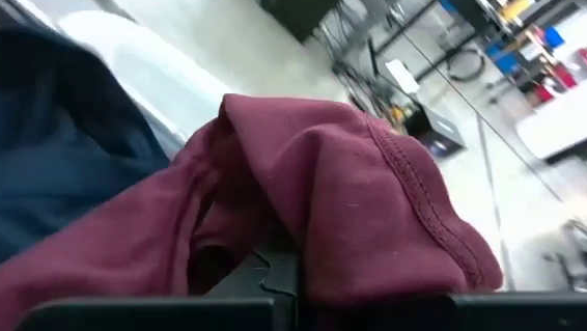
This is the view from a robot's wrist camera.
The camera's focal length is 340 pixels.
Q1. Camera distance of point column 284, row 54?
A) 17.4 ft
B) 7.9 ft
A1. B) 7.9 ft

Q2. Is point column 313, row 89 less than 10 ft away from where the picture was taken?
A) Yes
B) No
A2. A) Yes

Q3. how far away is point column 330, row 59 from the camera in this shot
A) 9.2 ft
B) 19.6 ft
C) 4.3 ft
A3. A) 9.2 ft

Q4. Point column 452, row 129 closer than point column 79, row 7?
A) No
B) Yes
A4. A) No

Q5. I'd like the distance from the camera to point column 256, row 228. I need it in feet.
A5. 0.4 ft

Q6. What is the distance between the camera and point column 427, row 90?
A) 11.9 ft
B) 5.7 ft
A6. A) 11.9 ft

